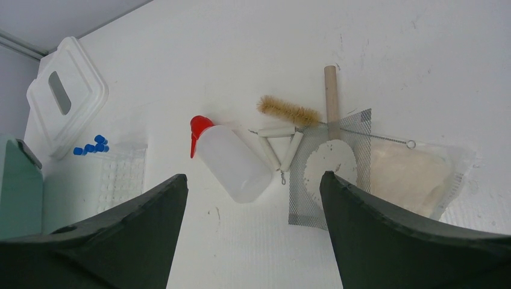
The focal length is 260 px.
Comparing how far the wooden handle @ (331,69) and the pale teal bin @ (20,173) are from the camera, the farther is the pale teal bin.
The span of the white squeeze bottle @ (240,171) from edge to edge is 5.5 cm.
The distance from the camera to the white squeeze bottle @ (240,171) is 32.1 cm.
